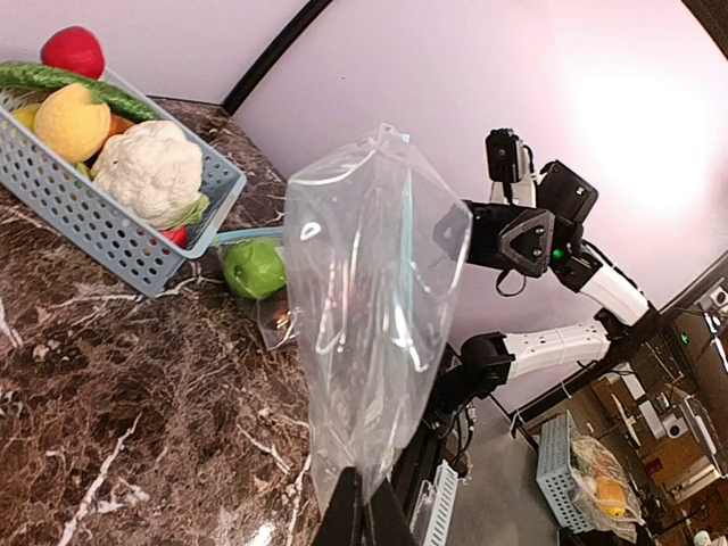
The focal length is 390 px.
The photo places the spot at x=375, y=456 at a depth of 88 millimeters.
Of the spot at x=106, y=375 and the spot at x=469, y=18, the shallower in depth is the spot at x=106, y=375.
The estimated depth of the spot at x=308, y=273 from the camera is 107 millimeters.
In the depth comparison of the spot at x=170, y=233 and the spot at x=429, y=60, the closer one is the spot at x=170, y=233.
The distance from the camera to the spot at x=480, y=57 is 676 millimeters.
The spot at x=308, y=273 and the spot at x=375, y=456 are 52 millimeters apart.
